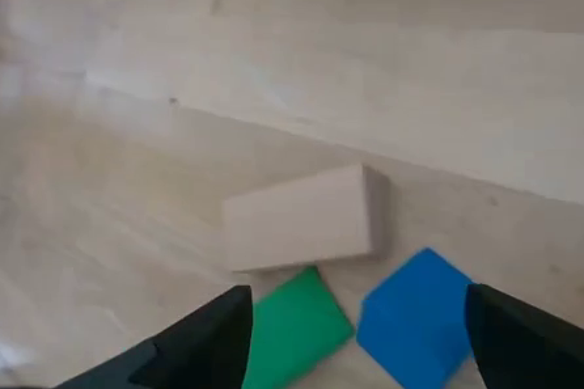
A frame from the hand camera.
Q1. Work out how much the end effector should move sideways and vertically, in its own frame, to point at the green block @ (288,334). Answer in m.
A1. 0.020 metres to the left; 0.030 metres down

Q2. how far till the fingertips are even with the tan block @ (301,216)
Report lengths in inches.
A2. 1.7 inches

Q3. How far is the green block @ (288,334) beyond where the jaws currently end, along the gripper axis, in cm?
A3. 2.8 centimetres

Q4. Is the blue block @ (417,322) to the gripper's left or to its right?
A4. right

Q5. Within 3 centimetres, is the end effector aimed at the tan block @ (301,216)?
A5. yes

